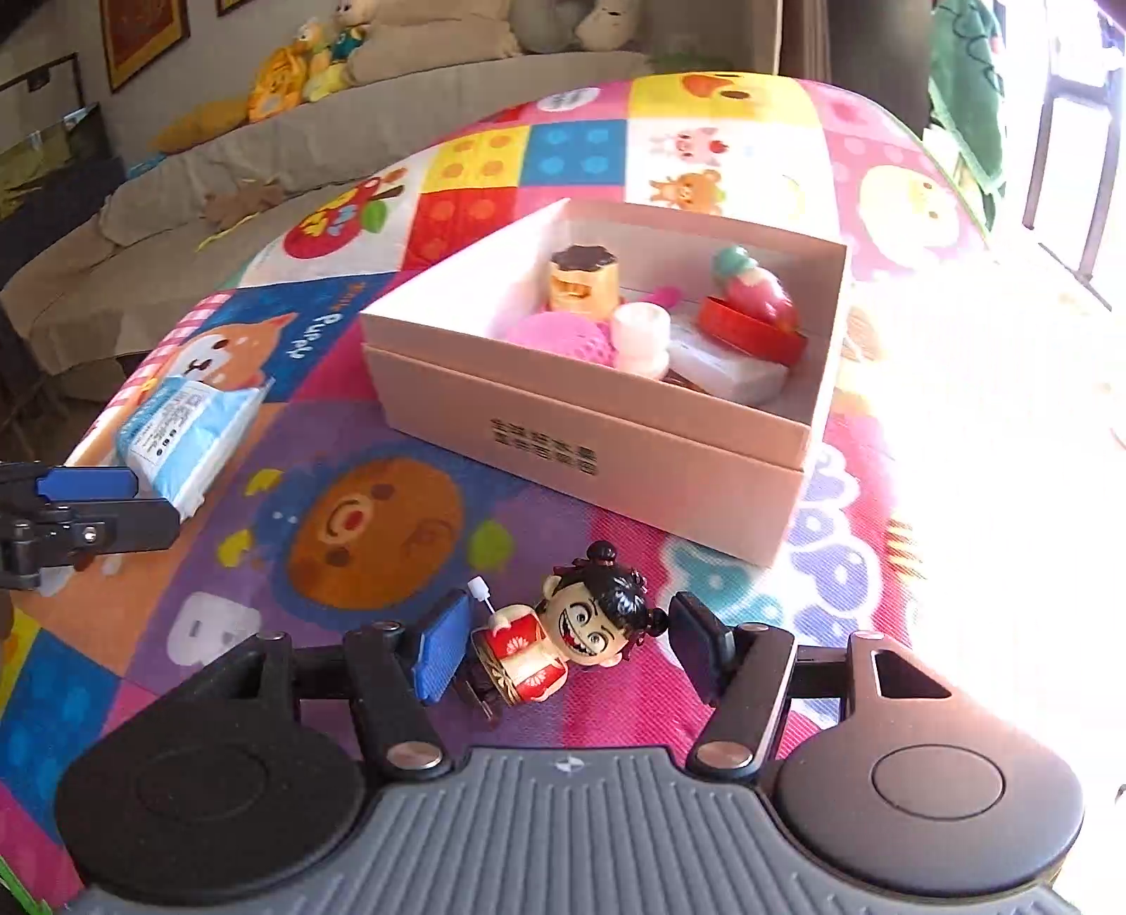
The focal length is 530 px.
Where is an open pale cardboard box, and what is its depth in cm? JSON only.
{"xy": [598, 423], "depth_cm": 18.6}
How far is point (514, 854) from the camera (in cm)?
4.1
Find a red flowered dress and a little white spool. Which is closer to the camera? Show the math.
Red flowered dress: at (563, 645), depth: about 13.2 cm
Little white spool: at (638, 336), depth: about 23.4 cm
Compare the depths: 13.2 < 23.4
Closer: red flowered dress
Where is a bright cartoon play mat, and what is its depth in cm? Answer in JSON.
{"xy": [365, 451], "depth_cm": 25.7}
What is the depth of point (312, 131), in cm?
110.1
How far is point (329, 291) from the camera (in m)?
0.42
